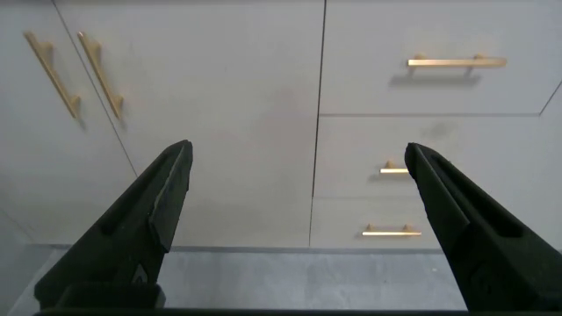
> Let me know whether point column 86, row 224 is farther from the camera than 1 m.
nope
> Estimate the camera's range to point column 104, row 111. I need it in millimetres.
533 mm
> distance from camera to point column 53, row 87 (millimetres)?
498 mm
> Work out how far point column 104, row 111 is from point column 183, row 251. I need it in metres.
0.522 m
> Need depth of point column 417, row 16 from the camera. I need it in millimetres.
410 mm
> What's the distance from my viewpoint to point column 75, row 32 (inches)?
17.0 in
